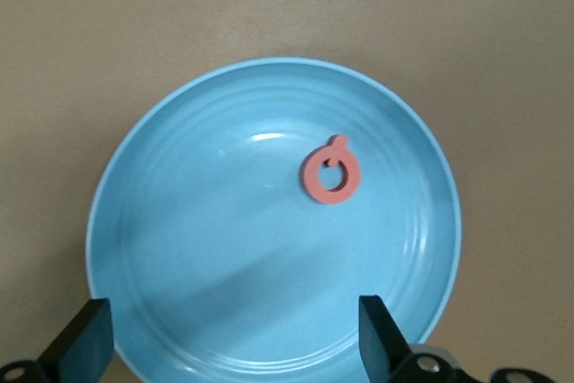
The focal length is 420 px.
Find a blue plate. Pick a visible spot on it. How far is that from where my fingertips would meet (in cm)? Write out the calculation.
Where the fingertips would meet: at (236, 302), depth ≈ 16.4 cm
Blue plate: at (187, 320), depth ≈ 23.2 cm
Ahead = object depth - fingertip depth = 23.2 - 16.4 = 6.8 cm
Right of the fingertips ≈ -3.2 cm
Down from the fingertips ≈ 3.5 cm
Total distance = √(ahead² + right² + down²) = √(6.8² + (-3.2)² + 3.5²) = 8.3 cm
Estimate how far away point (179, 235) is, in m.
0.229
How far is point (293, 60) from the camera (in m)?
0.205
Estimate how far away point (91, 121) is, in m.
0.222
